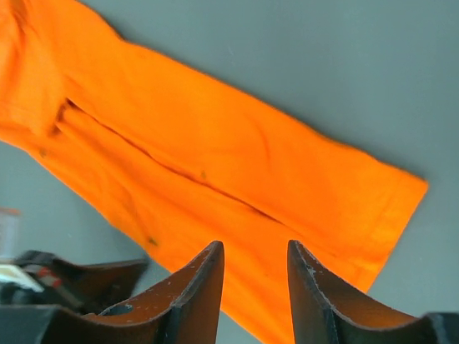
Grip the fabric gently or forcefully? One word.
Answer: Gently
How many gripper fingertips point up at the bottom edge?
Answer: Two fingertips
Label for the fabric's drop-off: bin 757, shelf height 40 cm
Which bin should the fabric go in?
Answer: Bin 757
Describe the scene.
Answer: A bright orange piece of fabric with a lengthwise fold lies diagonally across a plain grey surface. Dark gripper fingers reach in from the bottom edge, and a blurry dark object sits at the lower left.
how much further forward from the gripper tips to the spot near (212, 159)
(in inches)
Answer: 6 inches along the approach axis.
